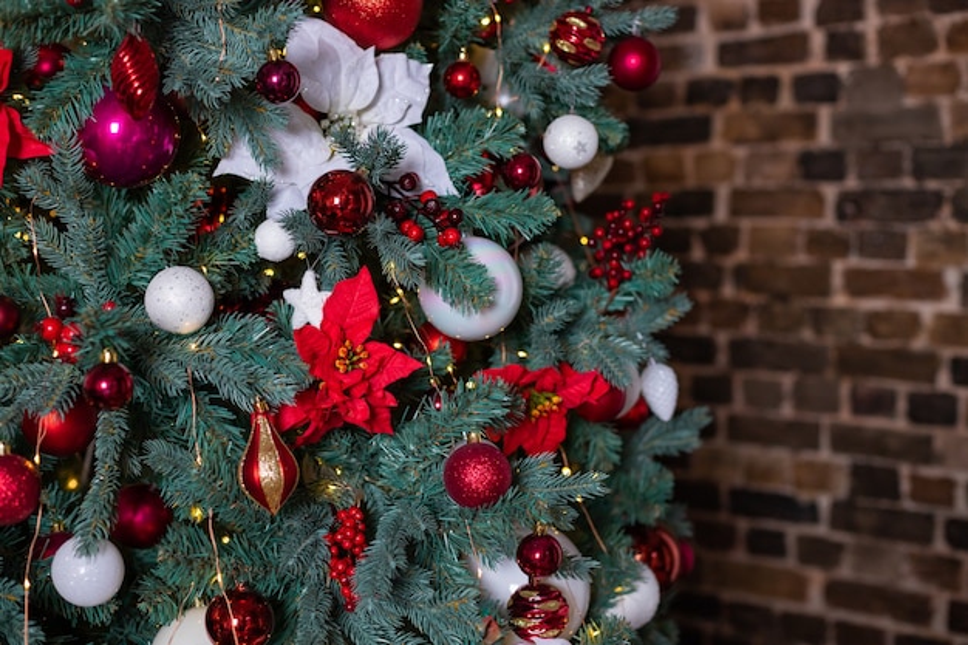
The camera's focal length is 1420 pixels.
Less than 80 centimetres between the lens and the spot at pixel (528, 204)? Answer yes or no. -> No.
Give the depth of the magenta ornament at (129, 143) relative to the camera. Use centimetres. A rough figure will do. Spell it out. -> One hundred thirty-six centimetres.
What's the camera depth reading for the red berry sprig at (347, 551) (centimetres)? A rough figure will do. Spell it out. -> One hundred forty-five centimetres.
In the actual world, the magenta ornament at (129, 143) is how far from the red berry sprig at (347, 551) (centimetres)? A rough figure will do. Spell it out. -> Forty-six centimetres.
